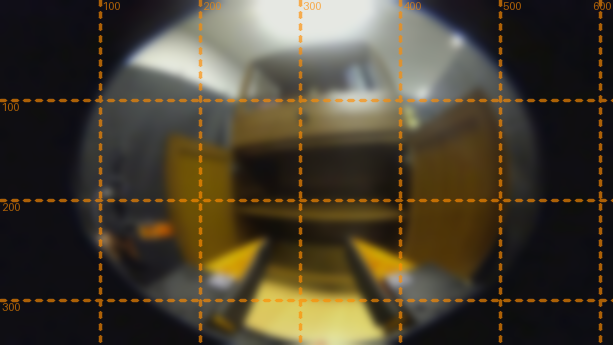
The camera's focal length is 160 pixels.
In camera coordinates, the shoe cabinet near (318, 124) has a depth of 0.417 metres.
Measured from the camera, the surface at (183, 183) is 0.315 metres away.
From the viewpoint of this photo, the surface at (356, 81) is 0.535 metres away.
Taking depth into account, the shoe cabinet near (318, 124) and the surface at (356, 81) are 0.375 metres apart.
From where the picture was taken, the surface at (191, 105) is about 1.045 metres away.
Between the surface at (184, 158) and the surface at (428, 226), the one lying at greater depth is the surface at (184, 158).
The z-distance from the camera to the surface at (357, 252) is 0.108 metres.
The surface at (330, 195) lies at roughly 0.748 metres from the camera.
